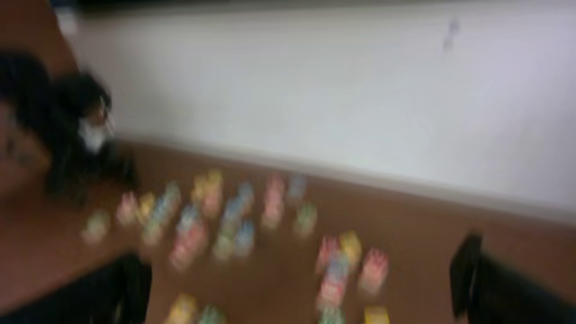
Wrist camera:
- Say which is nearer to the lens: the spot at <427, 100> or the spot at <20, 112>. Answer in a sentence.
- The spot at <20, 112> is nearer.
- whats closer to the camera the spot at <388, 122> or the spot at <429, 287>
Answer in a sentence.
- The spot at <429, 287> is nearer the lens.
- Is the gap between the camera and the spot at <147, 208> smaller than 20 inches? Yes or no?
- no
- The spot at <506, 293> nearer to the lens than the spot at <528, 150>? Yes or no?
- yes
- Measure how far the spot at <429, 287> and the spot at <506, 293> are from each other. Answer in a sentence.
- That's roughly 19.1 inches.
